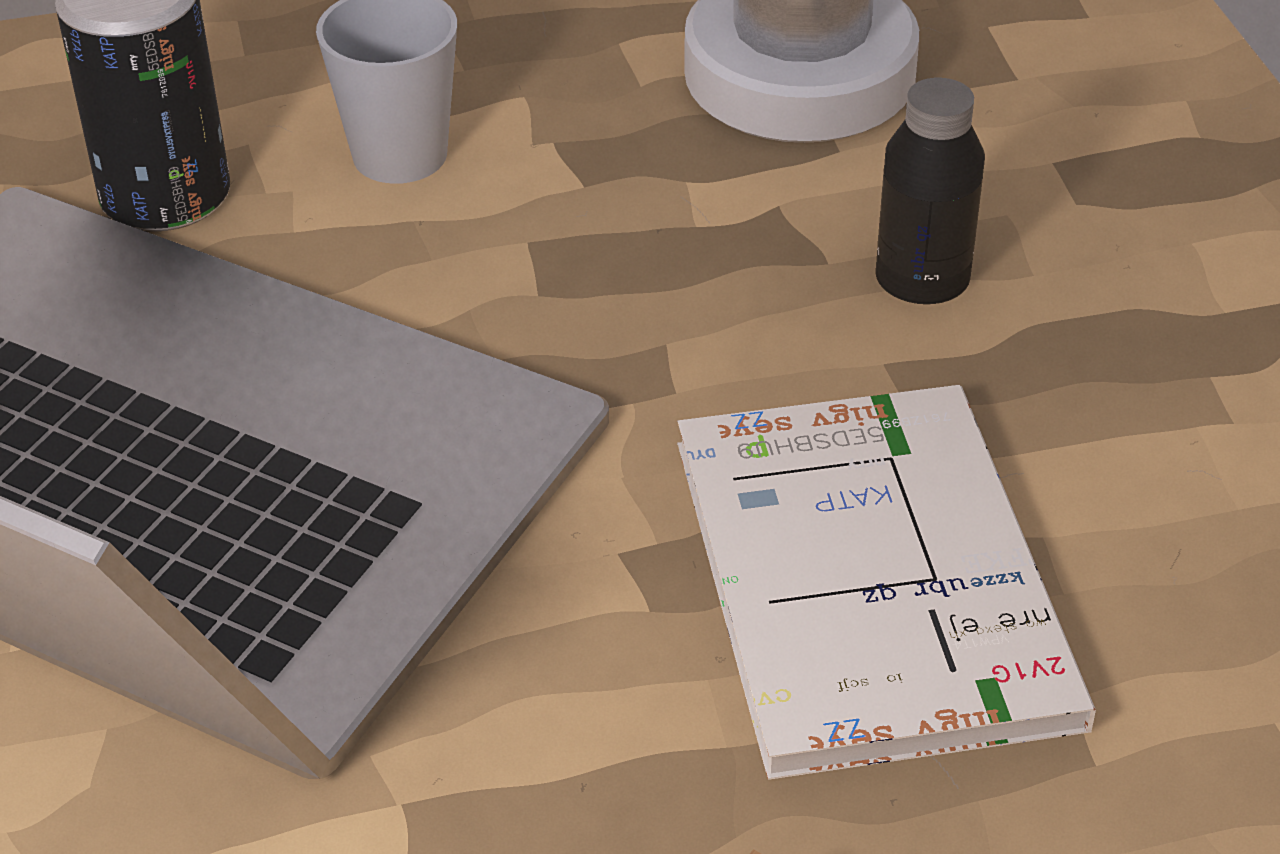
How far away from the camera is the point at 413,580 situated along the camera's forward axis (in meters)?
0.917

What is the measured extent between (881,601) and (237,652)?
0.260 m

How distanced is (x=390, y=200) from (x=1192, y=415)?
0.408 meters

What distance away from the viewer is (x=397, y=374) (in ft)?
3.311

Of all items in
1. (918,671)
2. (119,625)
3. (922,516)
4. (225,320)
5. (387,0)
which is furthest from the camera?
(387,0)

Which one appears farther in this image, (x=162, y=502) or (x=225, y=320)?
(x=225, y=320)

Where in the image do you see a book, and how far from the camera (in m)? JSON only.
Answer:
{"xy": [877, 583], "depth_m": 0.910}

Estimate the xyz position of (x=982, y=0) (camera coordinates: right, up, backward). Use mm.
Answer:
(192, 239, -1249)

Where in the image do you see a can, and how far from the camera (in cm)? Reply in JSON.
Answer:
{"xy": [147, 109], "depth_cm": 105.1}

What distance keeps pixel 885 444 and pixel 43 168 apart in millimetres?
470

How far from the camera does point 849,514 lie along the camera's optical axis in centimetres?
93.9

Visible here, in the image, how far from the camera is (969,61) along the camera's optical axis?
120.6 centimetres

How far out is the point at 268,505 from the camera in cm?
94.8

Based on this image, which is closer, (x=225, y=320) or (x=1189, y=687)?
(x=1189, y=687)

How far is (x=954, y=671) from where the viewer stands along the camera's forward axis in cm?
87.6

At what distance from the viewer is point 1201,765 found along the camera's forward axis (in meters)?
0.860

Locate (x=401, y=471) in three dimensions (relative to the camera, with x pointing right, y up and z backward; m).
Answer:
(-0.103, -0.019, -0.964)

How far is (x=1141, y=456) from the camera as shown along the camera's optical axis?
98.3 cm

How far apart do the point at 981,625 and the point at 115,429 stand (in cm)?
38.7
